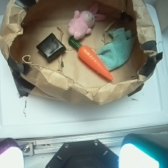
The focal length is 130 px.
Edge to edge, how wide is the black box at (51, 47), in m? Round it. Width-wise, the black box at (51, 47) comes in at 0.05 m.
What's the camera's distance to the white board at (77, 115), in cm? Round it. The z-distance from the camera to the white board at (77, 115) is 29 cm.
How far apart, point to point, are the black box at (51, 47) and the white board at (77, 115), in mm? Measured point to point, the black box at (51, 47) and the white board at (77, 115) are 155 mm apart.
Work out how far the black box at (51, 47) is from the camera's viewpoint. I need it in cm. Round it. The depth of the black box at (51, 47) is 28 cm.
